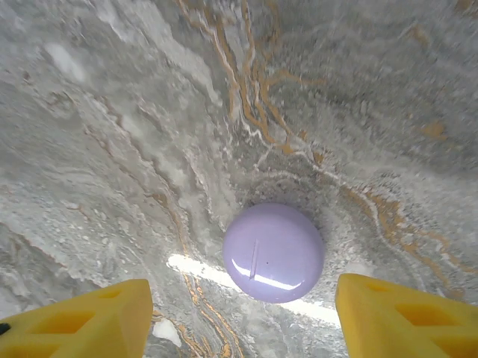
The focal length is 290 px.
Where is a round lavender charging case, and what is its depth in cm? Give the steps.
Pixel: (274, 252)
Endpoints: (224, 237), (322, 269)
Size in pixels = √((322 - 224)² + (269 - 237)²) = 103 px
Physical size ≈ 4.9 cm
Depth = focal length × physical size / size in pixels = 290 × 4.9 / 103 = 13.8 cm
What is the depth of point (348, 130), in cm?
13.2
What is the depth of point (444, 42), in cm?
11.4
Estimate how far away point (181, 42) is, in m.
0.148
